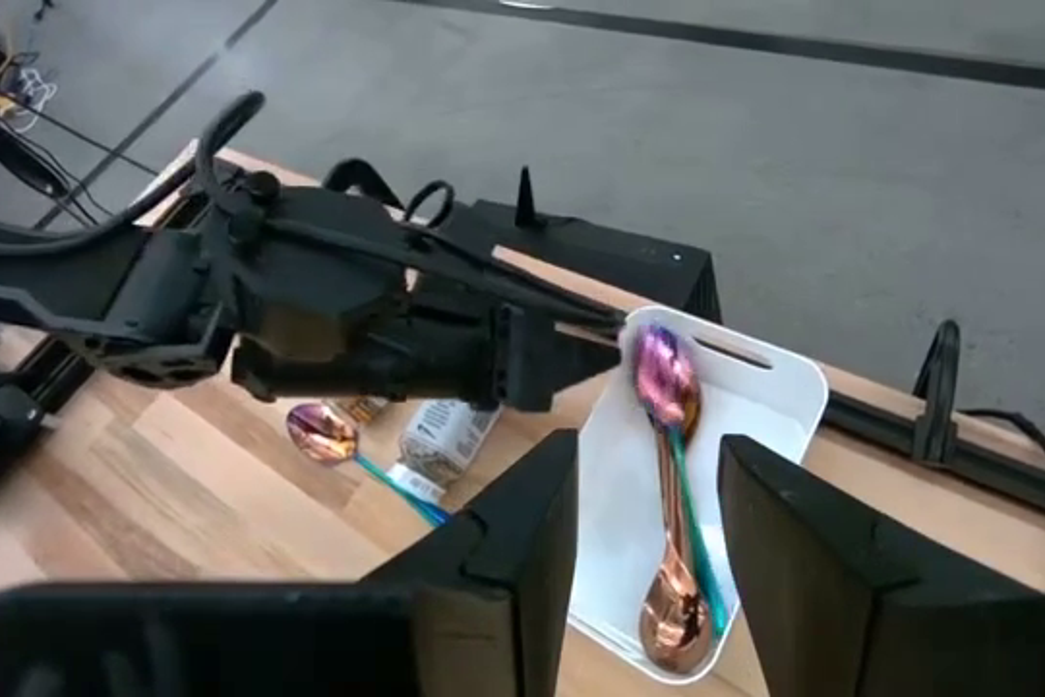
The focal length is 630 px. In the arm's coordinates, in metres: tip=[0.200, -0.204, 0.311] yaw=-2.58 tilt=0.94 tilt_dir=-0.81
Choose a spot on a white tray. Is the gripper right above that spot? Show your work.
White tray: at (761, 399)
Going straight down, the gripper lands at: (745, 657)
Gap right in the image ~ 0.031 m
Gap up in the image ~ 0.161 m
Image right, in the arm's axes = (cos(yaw), sin(yaw)) = (cos(-2.58), sin(-2.58)) = (-0.846, -0.533)
Image up, in the arm's axes = (-sin(yaw), cos(yaw)) = (0.533, -0.846)
Move = gap right * image right + gap up * image up = 0.031 * (-0.846, -0.533) + 0.161 * (0.533, -0.846) = (0.060, -0.153) m
Goal = tip + move = (0.200, -0.204) + (0.060, -0.153) = (0.260, -0.357) m
Length of the move = sqrt(0.060**2 + (-0.153)**2) = 0.164 m
Lined up (within 0.02 m)? 0.164 >= 0.02, so no
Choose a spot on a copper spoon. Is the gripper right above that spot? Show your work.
Copper spoon: at (676, 622)
Going straight down, the gripper lands at: (745, 657)
Gap right in the image ~ -0.034 m
Gap up in the image ~ 0.014 m
Image right, in the arm's axes = (cos(yaw), sin(yaw)) = (cos(-2.58), sin(-2.58)) = (-0.846, -0.533)
Image up, in the arm's axes = (-sin(yaw), cos(yaw)) = (0.533, -0.846)
Move = gap right * image right + gap up * image up = -0.034 * (-0.846, -0.533) + 0.014 * (0.533, -0.846) = (0.036, 0.006) m
Goal = tip + move = (0.200, -0.204) + (0.036, 0.006) = (0.236, -0.198) m
Length of the move = sqrt(0.036**2 + 0.006**2) = 0.036 m
Lined up (within 0.02 m)? 0.036 >= 0.02, so no
